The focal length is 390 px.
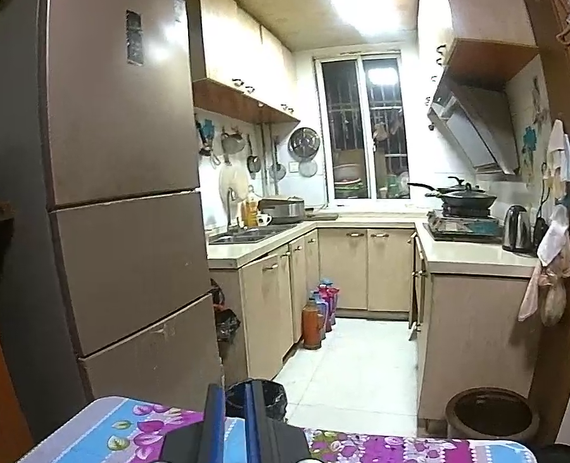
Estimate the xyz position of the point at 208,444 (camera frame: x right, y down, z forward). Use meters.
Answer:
(-0.017, 0.049, 0.079)

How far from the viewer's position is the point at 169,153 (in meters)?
1.083

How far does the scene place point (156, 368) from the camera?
984 mm

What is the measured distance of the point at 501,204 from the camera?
1.943m

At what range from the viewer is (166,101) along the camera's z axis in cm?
107.8

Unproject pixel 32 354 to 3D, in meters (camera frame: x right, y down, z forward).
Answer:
(-0.680, 0.310, 0.850)

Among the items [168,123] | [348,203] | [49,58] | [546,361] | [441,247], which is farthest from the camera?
[348,203]

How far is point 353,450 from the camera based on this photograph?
48.5 centimetres

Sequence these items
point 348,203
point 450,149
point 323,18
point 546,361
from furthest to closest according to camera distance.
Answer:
point 348,203 → point 450,149 → point 323,18 → point 546,361

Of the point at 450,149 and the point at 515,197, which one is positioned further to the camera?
the point at 450,149

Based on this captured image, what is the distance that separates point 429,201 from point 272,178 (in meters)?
1.380

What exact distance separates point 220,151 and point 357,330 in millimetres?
1648

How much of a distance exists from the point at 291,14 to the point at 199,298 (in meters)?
2.234

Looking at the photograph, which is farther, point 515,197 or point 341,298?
point 341,298

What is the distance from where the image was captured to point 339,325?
2948mm

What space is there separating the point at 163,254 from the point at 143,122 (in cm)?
37.5

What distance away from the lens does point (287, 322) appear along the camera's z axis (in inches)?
89.99

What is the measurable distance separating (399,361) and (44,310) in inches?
81.63

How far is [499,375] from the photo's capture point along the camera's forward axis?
1.379m

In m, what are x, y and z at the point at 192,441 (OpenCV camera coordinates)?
(-0.022, 0.051, 0.084)

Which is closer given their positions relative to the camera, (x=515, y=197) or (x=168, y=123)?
(x=168, y=123)

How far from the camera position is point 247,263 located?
5.761 feet

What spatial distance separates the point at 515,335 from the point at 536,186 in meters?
0.669
